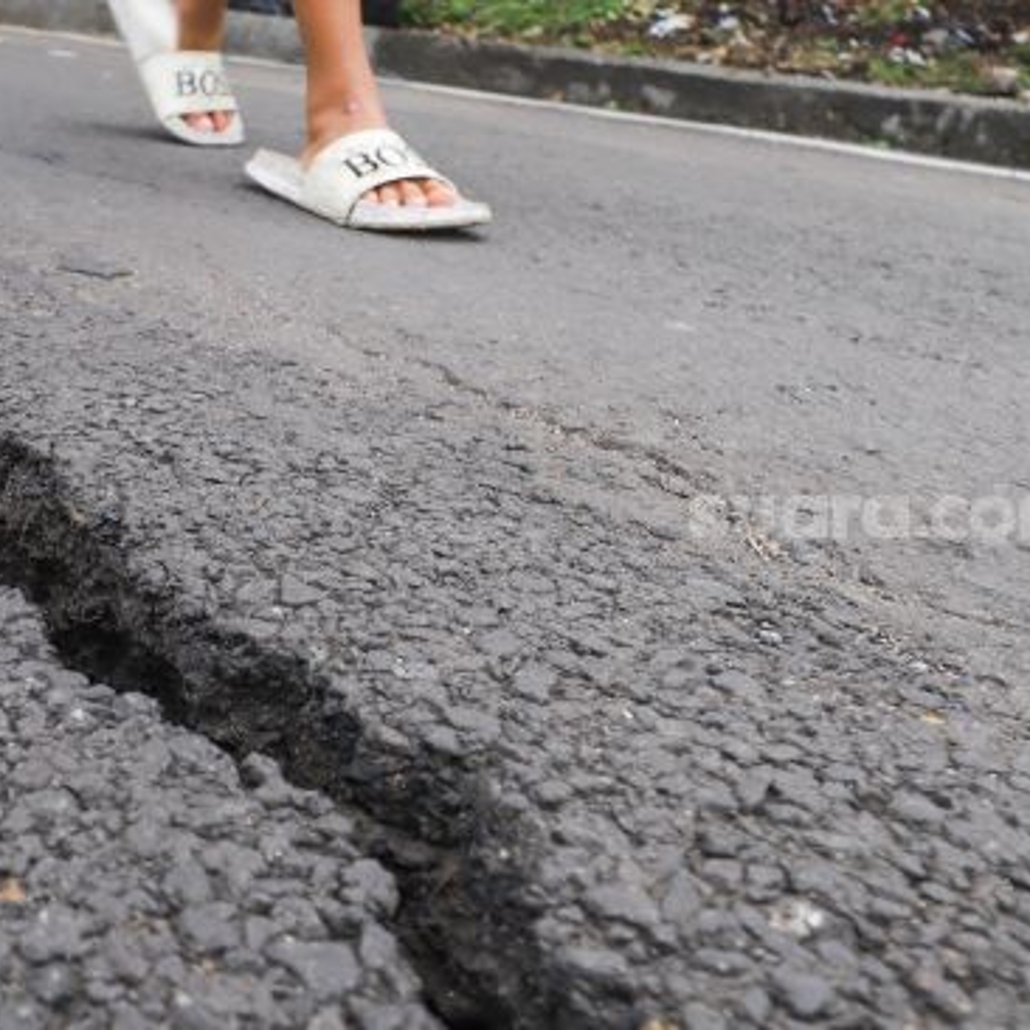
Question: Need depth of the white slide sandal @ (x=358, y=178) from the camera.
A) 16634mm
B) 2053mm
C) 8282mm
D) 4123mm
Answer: B

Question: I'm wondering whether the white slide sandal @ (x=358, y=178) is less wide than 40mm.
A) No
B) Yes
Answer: A

